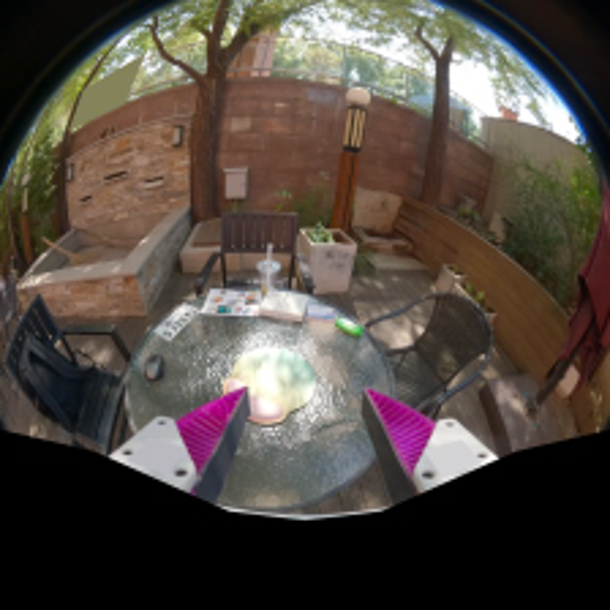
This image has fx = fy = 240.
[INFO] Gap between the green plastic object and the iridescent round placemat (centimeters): 18.6
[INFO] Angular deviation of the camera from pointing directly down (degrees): 55
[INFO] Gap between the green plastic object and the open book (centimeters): 11.0
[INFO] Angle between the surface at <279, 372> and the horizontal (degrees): 1
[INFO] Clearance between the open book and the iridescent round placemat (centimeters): 15.0
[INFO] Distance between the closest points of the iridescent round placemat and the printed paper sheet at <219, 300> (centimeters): 17.7
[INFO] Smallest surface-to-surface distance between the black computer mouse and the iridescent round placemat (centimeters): 17.8
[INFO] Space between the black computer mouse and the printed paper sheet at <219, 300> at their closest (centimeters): 25.6
